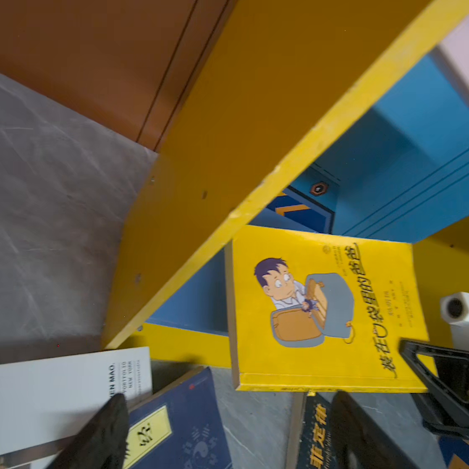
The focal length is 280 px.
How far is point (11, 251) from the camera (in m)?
0.351
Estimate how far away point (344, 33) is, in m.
0.109
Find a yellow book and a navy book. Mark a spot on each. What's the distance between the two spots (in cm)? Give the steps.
Yellow book: pixel (323, 303), depth ≈ 28.5 cm
Navy book: pixel (178, 466), depth ≈ 32.0 cm
Gap across the image ≈ 23.5 cm
Depth gap = 32.0 - 28.5 = 3.5 cm
Straight-line distance = √(gap across the image² + depth gap²) = √(23.5² + 3.5²) = 23.8 cm
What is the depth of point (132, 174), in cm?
51.7
